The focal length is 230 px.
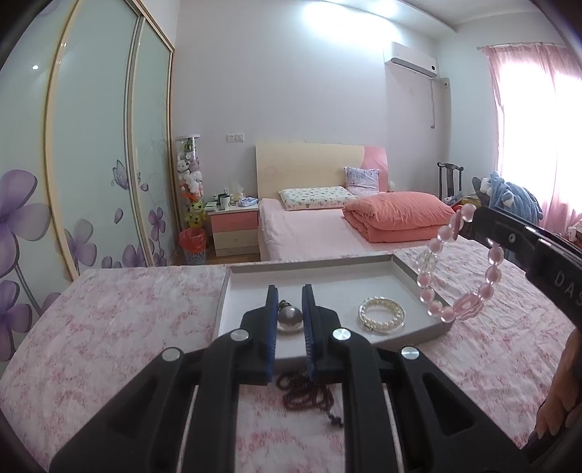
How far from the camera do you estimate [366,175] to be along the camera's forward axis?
2.226 meters

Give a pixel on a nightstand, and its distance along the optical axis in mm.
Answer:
(234, 229), 1994 mm

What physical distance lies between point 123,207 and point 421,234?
190.7cm

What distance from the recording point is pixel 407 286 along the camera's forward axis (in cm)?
36.2

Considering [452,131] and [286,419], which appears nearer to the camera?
[286,419]

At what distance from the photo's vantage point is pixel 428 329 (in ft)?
0.744

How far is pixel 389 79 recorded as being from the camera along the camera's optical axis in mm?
2051

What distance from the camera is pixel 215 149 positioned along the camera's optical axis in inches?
80.38

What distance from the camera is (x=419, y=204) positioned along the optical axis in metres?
1.271

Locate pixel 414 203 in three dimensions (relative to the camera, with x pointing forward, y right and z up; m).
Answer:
(1.279, 0.793, 0.213)

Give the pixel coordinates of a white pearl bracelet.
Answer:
(382, 312)

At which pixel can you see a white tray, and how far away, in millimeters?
(327,261), 407 millimeters

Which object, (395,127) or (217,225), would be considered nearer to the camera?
(217,225)

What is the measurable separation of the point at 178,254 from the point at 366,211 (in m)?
1.765

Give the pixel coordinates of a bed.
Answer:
(327,226)

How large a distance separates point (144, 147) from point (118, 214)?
2.046ft

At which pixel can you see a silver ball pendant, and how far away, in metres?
[289,319], 0.284 metres

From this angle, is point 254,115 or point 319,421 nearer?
point 319,421

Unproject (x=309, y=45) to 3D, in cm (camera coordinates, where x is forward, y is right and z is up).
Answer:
(178.4, 21.0, 209.0)

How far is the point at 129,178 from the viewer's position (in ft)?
3.887

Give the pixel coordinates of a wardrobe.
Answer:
(90, 163)

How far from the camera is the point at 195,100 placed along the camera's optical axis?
5.957 ft

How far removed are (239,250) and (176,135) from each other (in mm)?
1352
